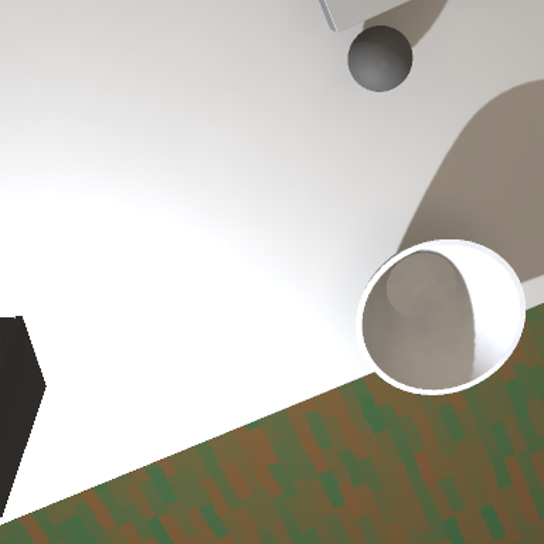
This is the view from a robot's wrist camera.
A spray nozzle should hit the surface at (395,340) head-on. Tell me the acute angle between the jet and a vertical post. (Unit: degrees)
62 degrees

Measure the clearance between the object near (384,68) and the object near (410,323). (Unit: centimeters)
9.6 centimetres

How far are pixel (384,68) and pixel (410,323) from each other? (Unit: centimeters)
18.7 centimetres

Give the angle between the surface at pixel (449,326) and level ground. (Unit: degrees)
61 degrees

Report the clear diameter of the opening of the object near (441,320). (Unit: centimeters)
10.2 centimetres

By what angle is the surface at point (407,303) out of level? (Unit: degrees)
0 degrees

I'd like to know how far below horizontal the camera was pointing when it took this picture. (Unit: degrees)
67 degrees

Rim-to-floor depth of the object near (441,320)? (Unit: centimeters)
5.3 centimetres

